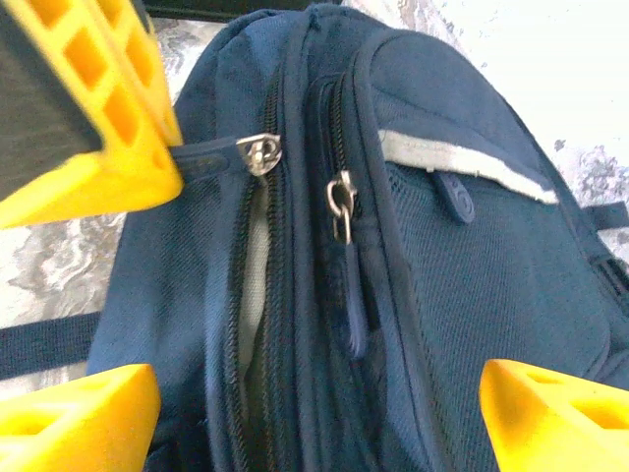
Compare the point at (585,51) with the point at (214,271): which one is closer to the camera?
Answer: the point at (214,271)
The point at (615,97): less than 20 centimetres from camera? Yes or no?
Answer: no
Which one is deeper in the image, the point at (83,298) or the point at (285,262)?
Answer: the point at (83,298)
Which is farther away in this picture, the point at (260,59) or the point at (146,121)?
Answer: the point at (260,59)
